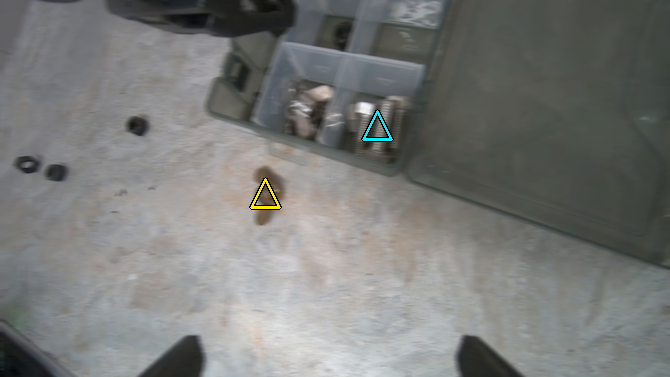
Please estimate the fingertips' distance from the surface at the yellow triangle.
19.2 cm

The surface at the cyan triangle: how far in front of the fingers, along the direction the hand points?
16.5 cm

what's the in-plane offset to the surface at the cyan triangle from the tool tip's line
right 4.4 cm, up 3.8 cm

